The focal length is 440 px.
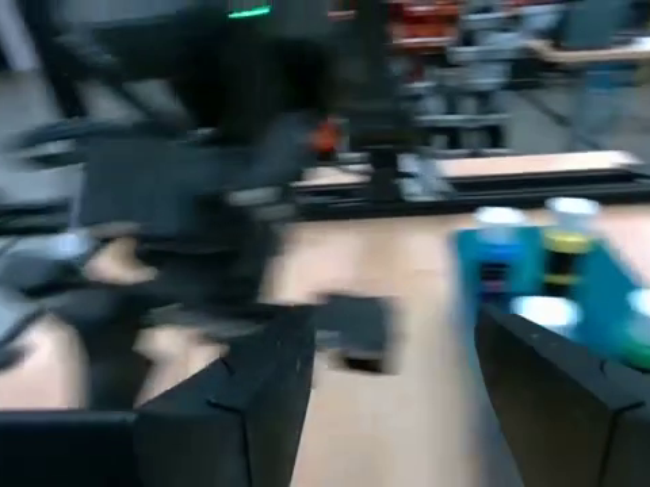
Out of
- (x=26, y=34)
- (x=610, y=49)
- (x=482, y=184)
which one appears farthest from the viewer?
(x=610, y=49)

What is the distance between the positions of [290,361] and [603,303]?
13.63 inches

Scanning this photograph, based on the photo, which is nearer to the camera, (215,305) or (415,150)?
(215,305)

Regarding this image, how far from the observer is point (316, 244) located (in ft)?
1.728

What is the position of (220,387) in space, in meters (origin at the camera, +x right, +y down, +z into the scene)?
(-0.015, 0.021, 0.065)

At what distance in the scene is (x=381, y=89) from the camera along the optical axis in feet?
1.549

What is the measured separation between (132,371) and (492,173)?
54.4 cm

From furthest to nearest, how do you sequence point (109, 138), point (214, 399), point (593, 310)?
point (593, 310), point (109, 138), point (214, 399)

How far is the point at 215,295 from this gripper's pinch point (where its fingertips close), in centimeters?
9.8

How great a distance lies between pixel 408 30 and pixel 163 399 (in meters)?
2.132

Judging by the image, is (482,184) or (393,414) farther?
(482,184)

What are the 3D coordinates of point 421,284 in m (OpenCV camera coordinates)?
(0.098, 0.042, 0.436)

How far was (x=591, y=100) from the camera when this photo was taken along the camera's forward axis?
2237 mm

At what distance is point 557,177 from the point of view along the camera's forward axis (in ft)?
1.880

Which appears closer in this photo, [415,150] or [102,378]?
[102,378]

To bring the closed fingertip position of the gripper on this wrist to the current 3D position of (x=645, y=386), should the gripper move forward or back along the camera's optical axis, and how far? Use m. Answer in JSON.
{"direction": "back", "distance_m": 0.047}

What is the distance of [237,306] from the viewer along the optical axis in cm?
18.5

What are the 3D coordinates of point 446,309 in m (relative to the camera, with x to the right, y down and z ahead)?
(0.112, 0.061, 0.400)

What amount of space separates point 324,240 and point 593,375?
471mm

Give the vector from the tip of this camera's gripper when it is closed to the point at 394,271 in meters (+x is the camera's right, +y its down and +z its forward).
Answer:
(0.057, 0.011, 0.354)

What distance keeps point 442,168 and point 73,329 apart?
581mm

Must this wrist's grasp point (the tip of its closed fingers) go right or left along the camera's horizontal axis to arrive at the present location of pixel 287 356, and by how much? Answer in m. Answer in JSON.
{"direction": "left", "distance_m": 0.024}

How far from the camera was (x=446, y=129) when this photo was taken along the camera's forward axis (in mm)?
2085

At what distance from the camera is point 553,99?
135.70 inches

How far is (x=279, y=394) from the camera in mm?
75

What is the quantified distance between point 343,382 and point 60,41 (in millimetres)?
456

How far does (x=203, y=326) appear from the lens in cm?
19.0
